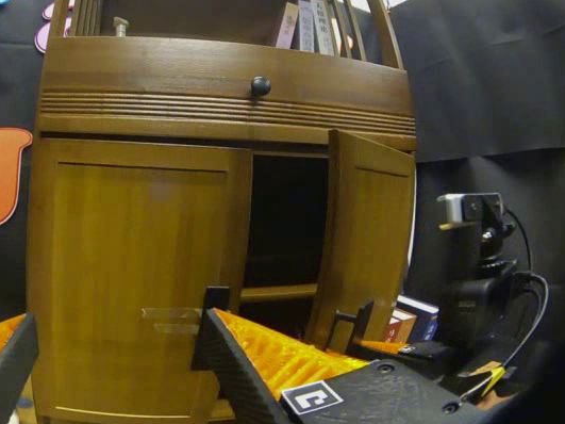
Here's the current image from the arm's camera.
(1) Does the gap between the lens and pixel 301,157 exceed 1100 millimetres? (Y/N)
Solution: N
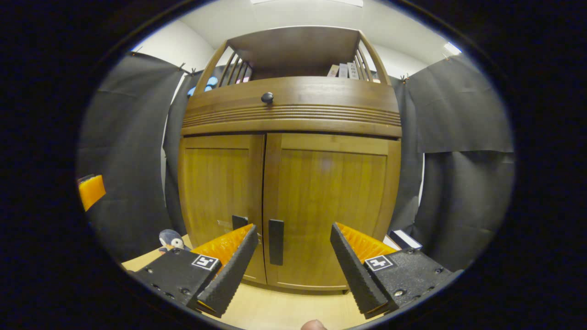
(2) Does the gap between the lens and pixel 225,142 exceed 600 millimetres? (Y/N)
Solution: N
